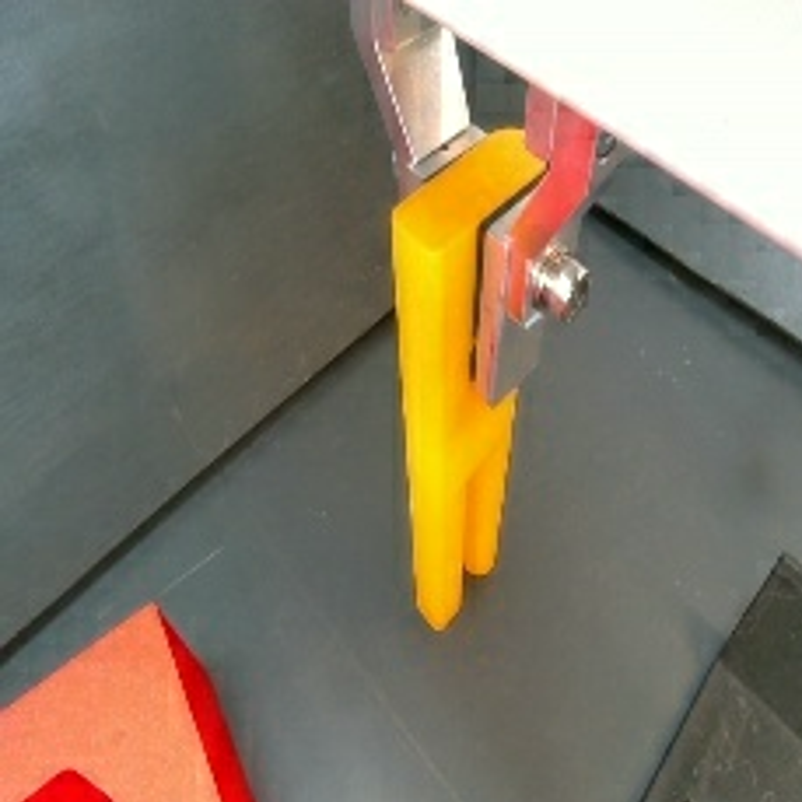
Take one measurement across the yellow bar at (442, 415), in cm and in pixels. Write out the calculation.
Real size ≈ 14.5 cm
Endpoints: (420, 612), (472, 153)
Size in the image = √((472 − 420)² + (612 − 153)²) = 462 px
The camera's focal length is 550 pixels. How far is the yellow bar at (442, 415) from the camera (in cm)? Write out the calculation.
Depth = focal length × real size ÷ size in the image = 550 × 14.5 ÷ 462 = 17.3 cm
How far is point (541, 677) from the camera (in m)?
0.22
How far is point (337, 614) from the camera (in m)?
0.23
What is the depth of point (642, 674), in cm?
22.2
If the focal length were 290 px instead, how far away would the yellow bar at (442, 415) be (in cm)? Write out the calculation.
Depth = focal length × real size ÷ size in the image = 290 × 14.5 ÷ 462 = 9.1 cm
